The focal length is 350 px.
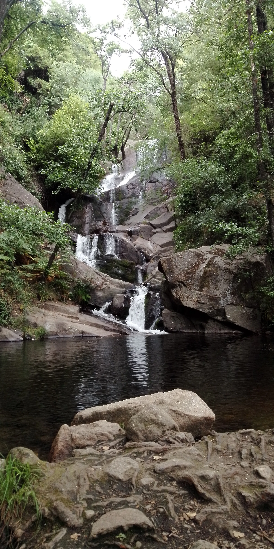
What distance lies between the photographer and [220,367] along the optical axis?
27.1ft

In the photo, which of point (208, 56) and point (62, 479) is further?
point (208, 56)

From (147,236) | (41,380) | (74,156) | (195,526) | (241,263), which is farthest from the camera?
(147,236)

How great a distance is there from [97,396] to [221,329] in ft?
35.1

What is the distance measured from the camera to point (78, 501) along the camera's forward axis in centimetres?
261

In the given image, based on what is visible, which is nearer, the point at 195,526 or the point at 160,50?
the point at 195,526

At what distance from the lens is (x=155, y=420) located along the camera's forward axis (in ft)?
12.2

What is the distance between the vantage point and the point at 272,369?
7.75 metres

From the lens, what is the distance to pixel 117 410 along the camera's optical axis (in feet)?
14.0

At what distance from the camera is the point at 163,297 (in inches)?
714

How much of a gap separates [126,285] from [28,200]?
7708 millimetres

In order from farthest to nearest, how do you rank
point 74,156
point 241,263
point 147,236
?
point 147,236 → point 74,156 → point 241,263

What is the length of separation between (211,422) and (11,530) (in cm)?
240

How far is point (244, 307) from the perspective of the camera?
15.5m

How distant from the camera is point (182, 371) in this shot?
25.9ft

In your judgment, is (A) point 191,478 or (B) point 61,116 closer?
(A) point 191,478

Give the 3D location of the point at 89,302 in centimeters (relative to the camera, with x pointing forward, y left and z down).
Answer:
(1838, 252, 147)

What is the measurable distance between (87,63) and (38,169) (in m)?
28.4

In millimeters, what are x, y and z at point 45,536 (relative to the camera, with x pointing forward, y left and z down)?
(2340, 618, 1765)

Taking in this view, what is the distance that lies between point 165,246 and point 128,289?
6346mm

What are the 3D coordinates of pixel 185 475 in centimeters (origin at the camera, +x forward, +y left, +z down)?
(285, -40, 165)

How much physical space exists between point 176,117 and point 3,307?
1715 centimetres

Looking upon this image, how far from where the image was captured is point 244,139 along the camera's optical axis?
15.9 metres
